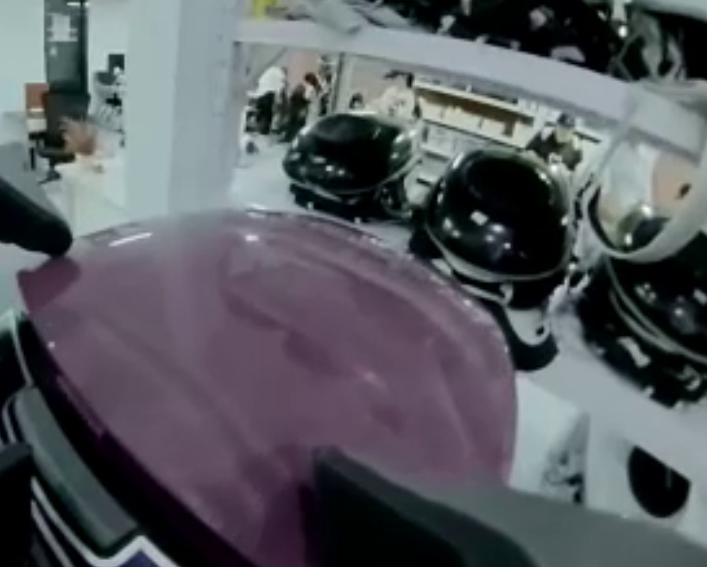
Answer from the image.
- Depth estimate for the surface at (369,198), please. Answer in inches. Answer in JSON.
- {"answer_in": 39.2}
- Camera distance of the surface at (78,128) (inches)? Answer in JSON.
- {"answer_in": 60.9}
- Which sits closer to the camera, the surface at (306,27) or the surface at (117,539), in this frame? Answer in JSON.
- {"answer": "surface at (117,539)"}
